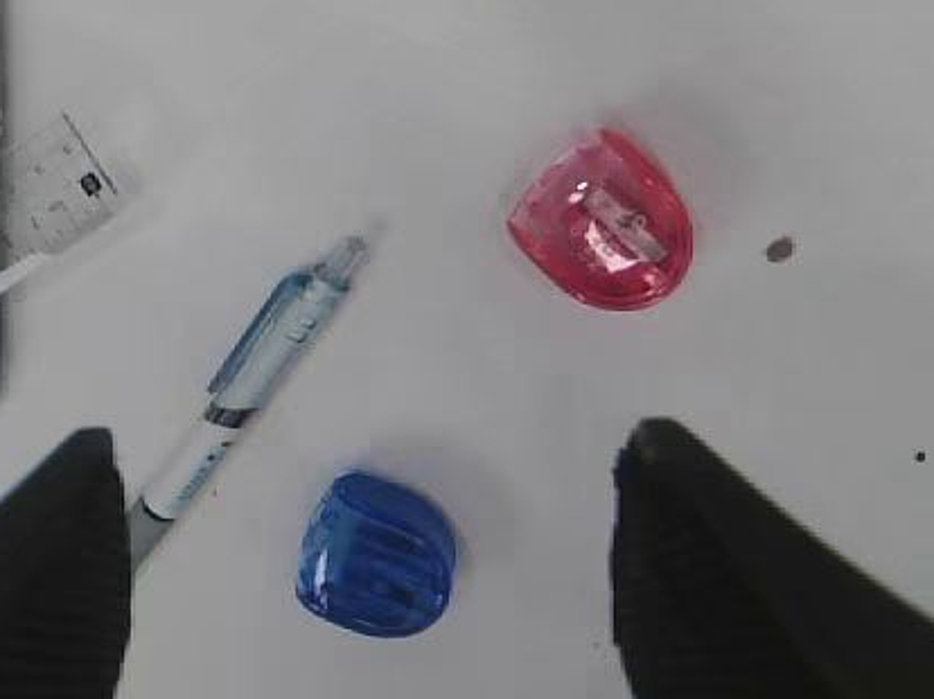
camera to the pink sharpener at pixel (603,222) distance pls -> 0.26 m
Q: lateral offset of the pink sharpener at pixel (603,222) from the end effector's fingertips. -> 0.06 m to the right
How far do I shift left or right to line up with the pen at pixel (307,298)? -> 0.01 m to the left
How far apart are the fingertips and the blue pencil sharpener at pixel (377,553)? -> 0.18 m
In the direction the gripper is pointing, how far off is the pen at pixel (307,298)? -> 0.15 m
